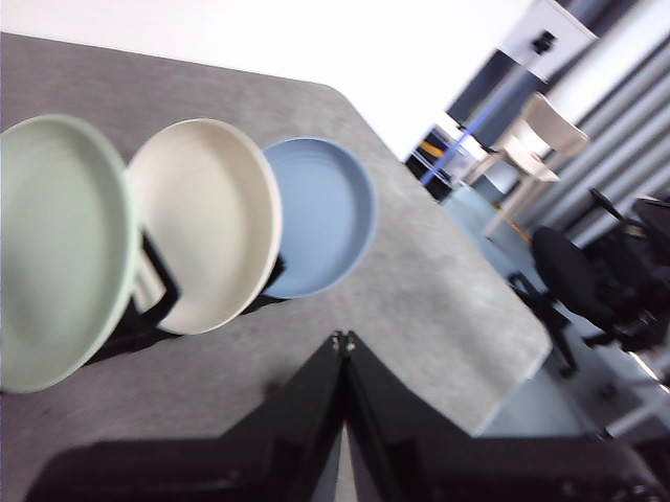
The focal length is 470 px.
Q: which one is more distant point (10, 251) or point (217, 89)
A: point (217, 89)
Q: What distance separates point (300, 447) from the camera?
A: approx. 75 mm
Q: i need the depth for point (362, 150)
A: approx. 1011 mm
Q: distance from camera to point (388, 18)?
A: approx. 1078 mm
